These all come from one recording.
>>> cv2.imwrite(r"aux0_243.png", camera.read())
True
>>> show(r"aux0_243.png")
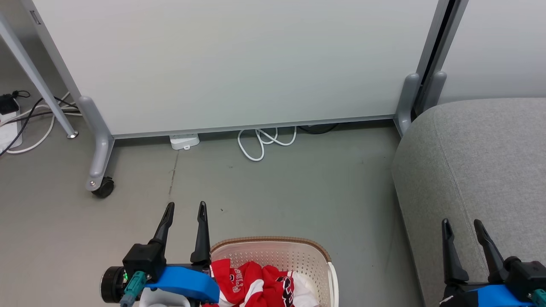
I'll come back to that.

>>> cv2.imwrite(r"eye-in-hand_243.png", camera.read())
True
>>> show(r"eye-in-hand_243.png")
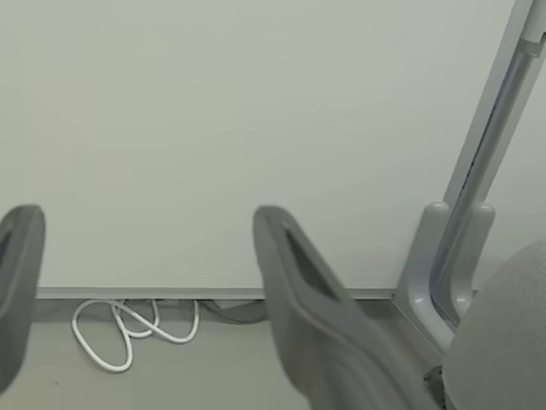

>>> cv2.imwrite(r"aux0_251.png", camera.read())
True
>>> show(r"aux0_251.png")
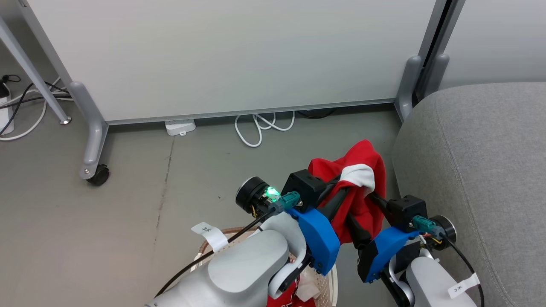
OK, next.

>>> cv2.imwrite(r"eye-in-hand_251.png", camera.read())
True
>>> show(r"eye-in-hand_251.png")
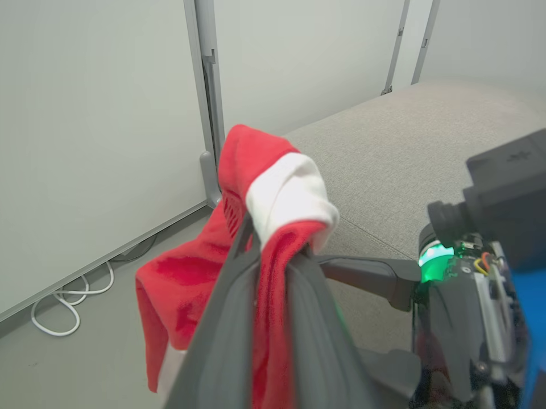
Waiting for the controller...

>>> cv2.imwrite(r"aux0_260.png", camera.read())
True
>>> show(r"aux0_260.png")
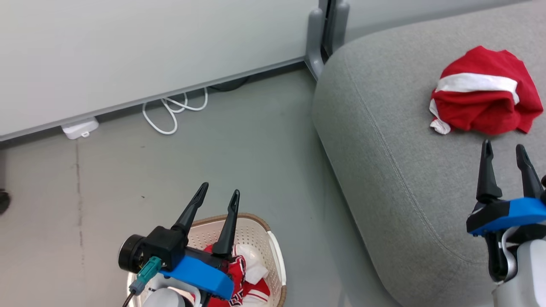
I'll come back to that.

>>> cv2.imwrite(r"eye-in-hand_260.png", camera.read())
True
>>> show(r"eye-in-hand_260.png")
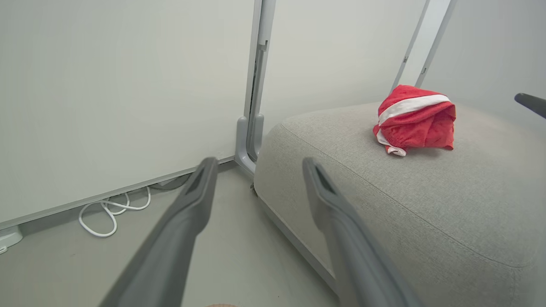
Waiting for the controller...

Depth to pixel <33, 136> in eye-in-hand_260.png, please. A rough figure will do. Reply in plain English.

It's 45 cm away.

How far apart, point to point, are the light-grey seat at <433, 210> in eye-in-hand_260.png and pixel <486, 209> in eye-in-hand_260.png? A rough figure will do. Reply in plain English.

Roughly 8 cm.

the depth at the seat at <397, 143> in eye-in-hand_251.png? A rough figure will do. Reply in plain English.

Roughly 53 cm.

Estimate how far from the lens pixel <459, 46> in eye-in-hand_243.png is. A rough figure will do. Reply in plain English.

Roughly 78 cm from the viewpoint.

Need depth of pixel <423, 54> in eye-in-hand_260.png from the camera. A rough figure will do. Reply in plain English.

The camera is 129 cm from pixel <423, 54> in eye-in-hand_260.png.

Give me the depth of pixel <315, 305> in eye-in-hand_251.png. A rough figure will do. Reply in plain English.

It's about 6 cm away.

